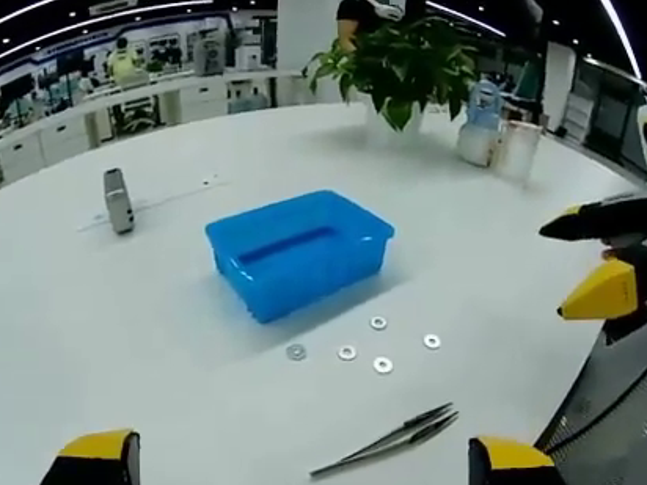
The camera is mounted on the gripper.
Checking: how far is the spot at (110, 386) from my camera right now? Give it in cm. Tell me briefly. Roughly 22.0 cm.
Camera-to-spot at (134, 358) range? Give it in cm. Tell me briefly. Around 24.9 cm.
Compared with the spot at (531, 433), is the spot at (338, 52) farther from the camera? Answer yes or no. Yes.
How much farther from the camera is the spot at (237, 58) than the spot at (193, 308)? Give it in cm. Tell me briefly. About 268.1 cm.
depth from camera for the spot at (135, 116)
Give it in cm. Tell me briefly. The spot at (135, 116) sits about 400.9 cm away.
